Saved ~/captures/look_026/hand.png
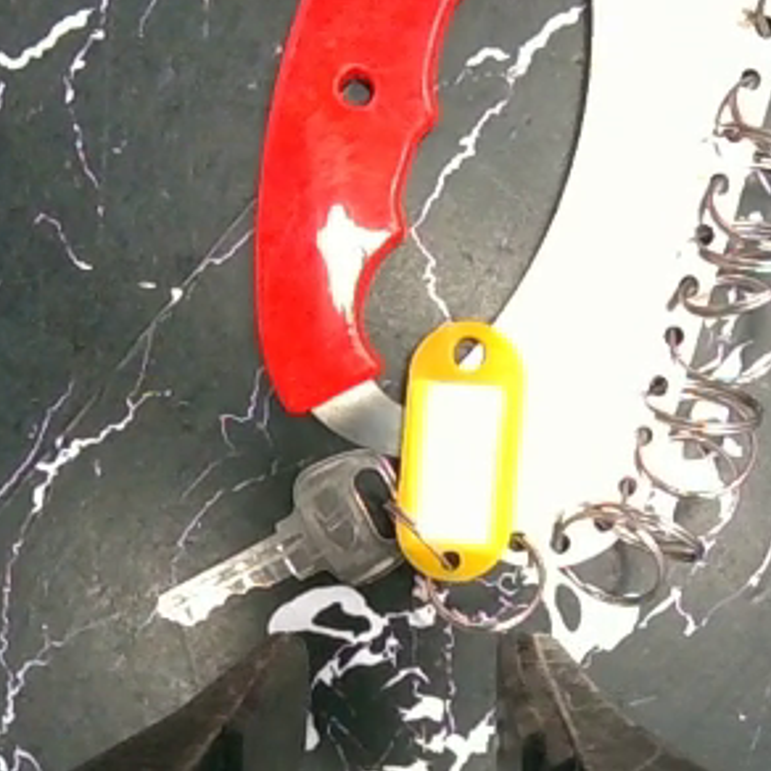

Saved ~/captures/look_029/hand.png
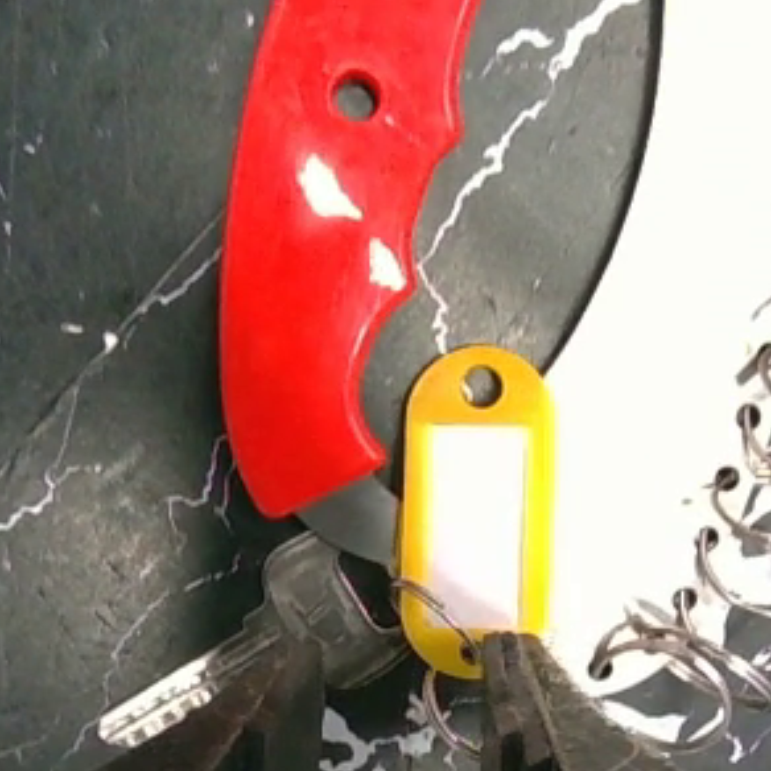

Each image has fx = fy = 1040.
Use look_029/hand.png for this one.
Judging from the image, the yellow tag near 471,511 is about 0.049 m long.
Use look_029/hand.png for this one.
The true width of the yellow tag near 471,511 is 0.023 m.
